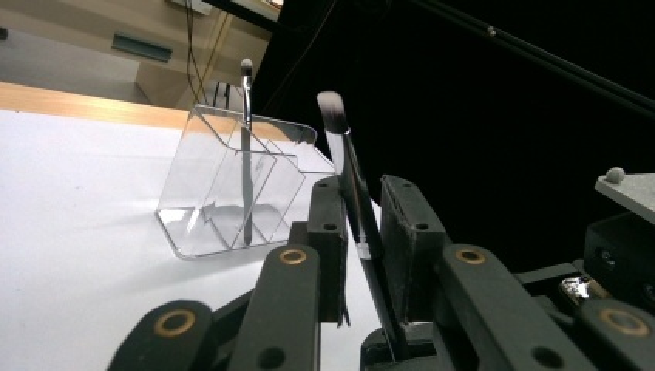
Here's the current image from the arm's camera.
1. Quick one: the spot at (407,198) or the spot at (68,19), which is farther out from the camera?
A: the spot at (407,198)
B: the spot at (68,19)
B: the spot at (68,19)
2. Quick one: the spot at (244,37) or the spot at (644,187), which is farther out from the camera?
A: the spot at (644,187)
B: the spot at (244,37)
B: the spot at (244,37)
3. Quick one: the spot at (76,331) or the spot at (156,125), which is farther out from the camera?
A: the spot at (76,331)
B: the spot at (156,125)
B: the spot at (156,125)
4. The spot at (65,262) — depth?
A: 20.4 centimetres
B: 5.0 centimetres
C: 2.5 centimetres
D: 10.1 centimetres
A: 20.4 centimetres
